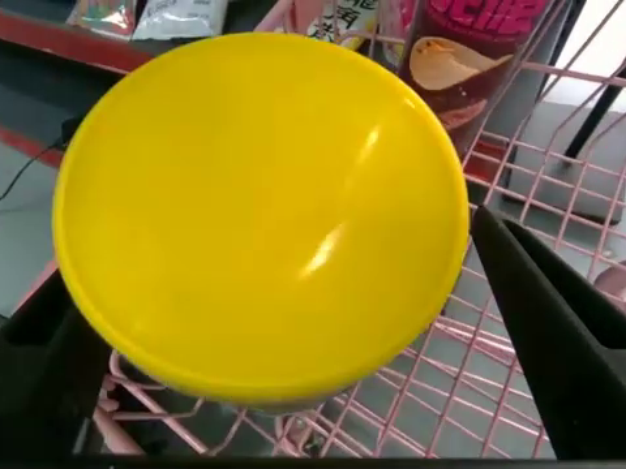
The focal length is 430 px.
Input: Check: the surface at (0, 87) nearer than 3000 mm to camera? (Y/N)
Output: Y
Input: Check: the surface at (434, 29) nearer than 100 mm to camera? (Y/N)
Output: N
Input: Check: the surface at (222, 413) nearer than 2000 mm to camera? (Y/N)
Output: Y
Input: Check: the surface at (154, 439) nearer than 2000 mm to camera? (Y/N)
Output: Y
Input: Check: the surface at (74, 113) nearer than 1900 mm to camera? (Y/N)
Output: Y
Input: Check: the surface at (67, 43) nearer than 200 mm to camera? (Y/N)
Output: N
